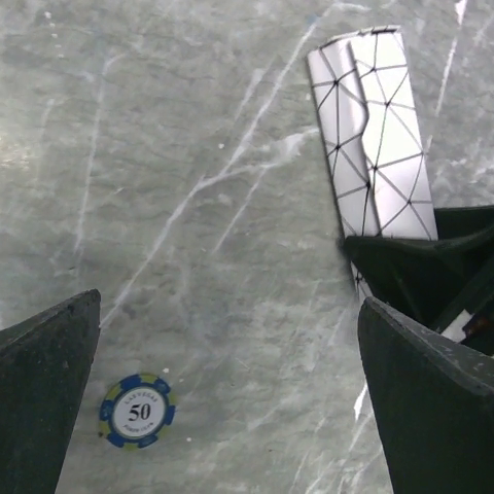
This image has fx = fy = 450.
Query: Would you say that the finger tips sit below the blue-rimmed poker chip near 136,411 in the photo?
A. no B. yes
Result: A
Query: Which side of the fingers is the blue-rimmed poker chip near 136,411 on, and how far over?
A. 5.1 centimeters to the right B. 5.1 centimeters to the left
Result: B
